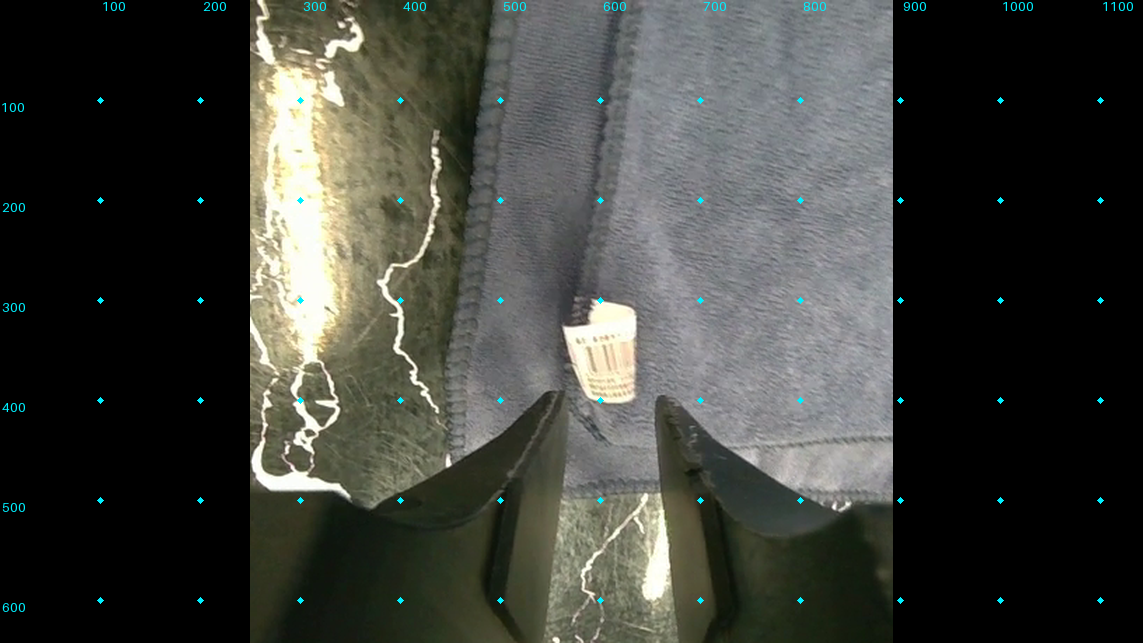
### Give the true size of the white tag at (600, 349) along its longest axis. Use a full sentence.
Based on the photo, the length of the white tag at (600, 349) is estimated at 2.8 centimeters.

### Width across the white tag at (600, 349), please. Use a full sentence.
Width-wise, the white tag at (600, 349) comes in at 1.9 centimeters.

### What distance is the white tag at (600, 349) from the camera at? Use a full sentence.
The distance from the camera to the white tag at (600, 349) is 14.8 centimeters.

